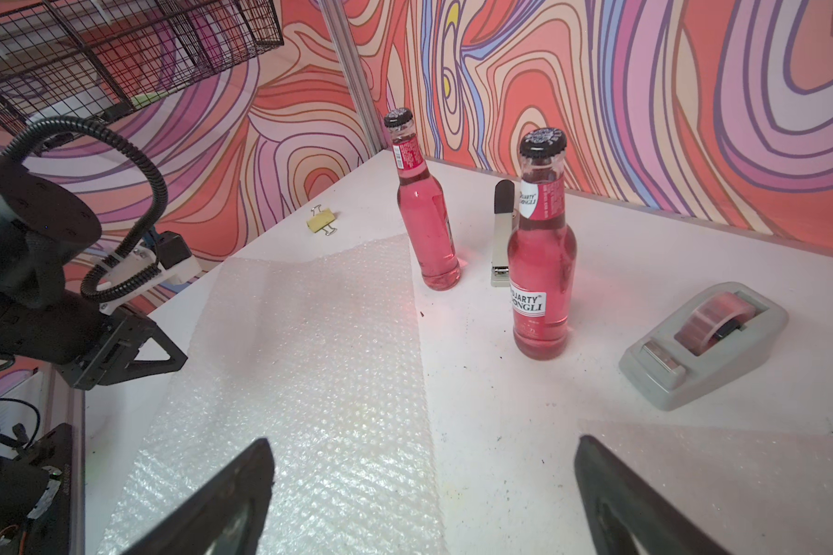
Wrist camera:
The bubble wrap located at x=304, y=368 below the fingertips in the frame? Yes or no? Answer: No.
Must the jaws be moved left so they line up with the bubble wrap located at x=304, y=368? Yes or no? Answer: Yes
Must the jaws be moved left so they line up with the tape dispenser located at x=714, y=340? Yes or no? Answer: No
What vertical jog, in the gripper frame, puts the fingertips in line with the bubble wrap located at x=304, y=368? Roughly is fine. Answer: For the arm to point straight at the bubble wrap located at x=304, y=368, its up/down shift in the end effector's frame is 18 cm down.
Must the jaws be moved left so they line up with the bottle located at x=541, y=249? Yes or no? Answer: No
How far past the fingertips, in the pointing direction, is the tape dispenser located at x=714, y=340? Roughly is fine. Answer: Along the tool axis, the tape dispenser located at x=714, y=340 sits beyond the tool tip by 15 cm.
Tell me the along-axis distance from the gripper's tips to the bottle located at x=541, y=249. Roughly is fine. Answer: Projected onto the approach axis, the distance from the fingertips to the bottle located at x=541, y=249 comes to 16 cm.
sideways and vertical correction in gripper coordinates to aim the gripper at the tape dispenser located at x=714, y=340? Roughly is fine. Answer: To line the gripper up with the tape dispenser located at x=714, y=340 in its own frame, it should move 24 cm to the right and 8 cm down.
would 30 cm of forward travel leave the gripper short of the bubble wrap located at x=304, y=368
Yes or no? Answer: No
